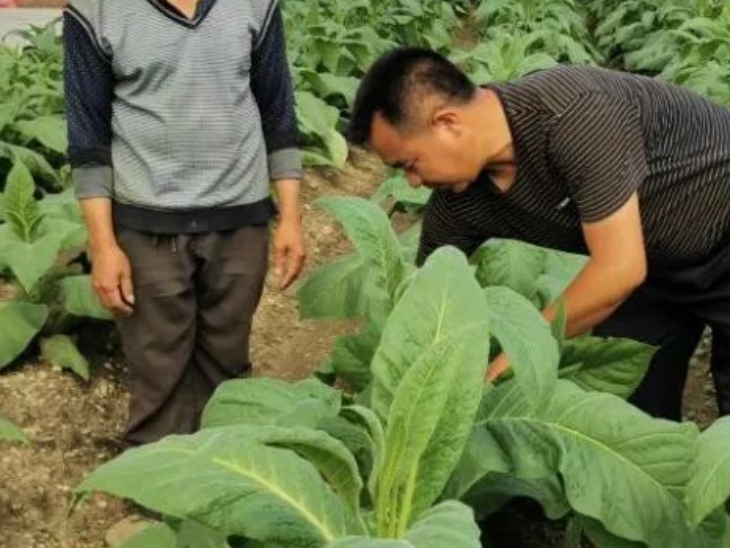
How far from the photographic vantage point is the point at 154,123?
3474 millimetres

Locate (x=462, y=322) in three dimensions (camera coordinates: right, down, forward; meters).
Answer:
(0.15, 0.08, 1.79)

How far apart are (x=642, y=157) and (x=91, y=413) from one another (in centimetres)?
265

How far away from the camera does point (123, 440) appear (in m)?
4.00

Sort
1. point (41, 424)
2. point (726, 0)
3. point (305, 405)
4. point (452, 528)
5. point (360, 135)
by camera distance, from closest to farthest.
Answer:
point (452, 528), point (305, 405), point (360, 135), point (41, 424), point (726, 0)

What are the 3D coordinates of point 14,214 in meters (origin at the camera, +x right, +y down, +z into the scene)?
(-1.35, -0.24, 4.71)

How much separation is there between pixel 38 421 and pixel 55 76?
3990 millimetres

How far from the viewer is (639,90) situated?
113 inches

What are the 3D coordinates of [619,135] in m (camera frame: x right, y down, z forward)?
(0.60, -0.33, 2.69)

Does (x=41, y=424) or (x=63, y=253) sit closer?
(x=41, y=424)

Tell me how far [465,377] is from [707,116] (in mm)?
1521

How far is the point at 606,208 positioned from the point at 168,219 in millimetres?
1494

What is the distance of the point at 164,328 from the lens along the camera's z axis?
3736mm

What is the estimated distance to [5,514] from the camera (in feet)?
12.1

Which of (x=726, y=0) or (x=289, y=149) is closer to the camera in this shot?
(x=289, y=149)

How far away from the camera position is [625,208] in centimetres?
262

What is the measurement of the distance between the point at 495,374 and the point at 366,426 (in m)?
0.46

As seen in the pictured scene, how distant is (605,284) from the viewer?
258cm

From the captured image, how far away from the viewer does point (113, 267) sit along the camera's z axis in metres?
3.58

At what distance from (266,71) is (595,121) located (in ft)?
4.39

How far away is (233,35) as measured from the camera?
11.5 ft

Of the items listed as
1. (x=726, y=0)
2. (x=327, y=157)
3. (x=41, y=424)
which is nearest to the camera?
(x=41, y=424)

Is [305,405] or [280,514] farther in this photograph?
[305,405]
